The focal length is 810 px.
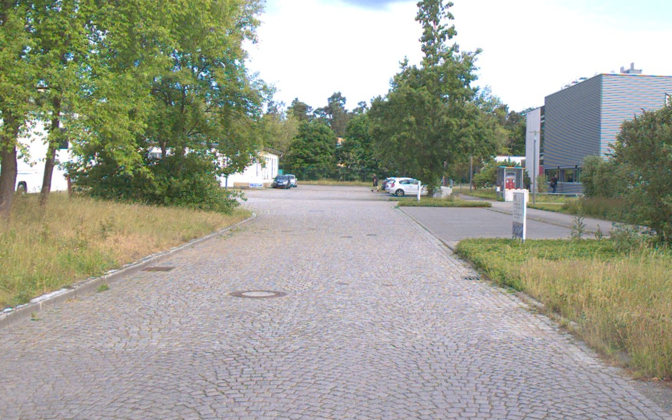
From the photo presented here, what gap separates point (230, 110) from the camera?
27.1m

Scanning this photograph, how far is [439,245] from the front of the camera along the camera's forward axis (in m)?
20.3

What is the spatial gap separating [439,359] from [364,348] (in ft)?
2.40

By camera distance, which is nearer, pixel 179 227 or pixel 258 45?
pixel 179 227

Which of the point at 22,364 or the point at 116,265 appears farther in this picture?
the point at 116,265

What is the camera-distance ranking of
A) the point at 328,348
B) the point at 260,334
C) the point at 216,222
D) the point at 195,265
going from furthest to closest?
the point at 216,222 → the point at 195,265 → the point at 260,334 → the point at 328,348

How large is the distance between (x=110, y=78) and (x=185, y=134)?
944 centimetres

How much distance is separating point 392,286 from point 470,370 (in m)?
5.58

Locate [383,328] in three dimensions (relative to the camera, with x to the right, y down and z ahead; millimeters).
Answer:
(503, 1182, 8548)

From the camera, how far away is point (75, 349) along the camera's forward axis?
309 inches

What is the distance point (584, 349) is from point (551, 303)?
2.29m

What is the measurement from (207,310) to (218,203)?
1767 cm

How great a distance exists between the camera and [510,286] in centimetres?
1238

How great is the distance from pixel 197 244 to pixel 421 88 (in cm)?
3625

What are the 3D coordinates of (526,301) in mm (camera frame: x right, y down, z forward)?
(2586, 1180, 10904)

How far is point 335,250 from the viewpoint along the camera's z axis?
1785 cm

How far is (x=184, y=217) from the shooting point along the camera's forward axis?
880 inches

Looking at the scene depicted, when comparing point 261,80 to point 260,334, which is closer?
point 260,334

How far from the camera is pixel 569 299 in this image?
31.7ft

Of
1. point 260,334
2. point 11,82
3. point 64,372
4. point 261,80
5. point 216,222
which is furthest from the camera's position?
point 261,80

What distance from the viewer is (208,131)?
28.5 metres

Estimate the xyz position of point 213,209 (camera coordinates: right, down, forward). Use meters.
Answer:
(-4.00, -0.03, 26.69)

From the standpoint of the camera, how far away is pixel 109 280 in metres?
12.1
